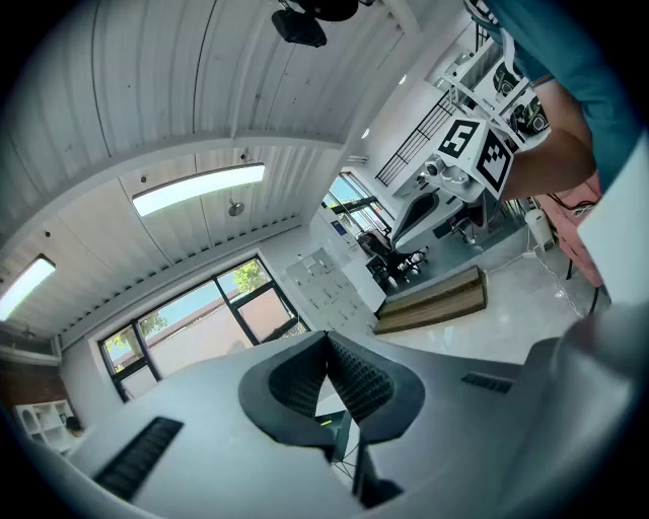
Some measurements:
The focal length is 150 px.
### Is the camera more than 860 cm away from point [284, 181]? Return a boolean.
false

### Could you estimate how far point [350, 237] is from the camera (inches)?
Roughly 254.0 in.

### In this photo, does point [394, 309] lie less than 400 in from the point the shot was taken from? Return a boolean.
true

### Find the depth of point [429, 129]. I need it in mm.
Depth: 7211 mm.

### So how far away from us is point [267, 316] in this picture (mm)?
About 4101 mm from the camera.

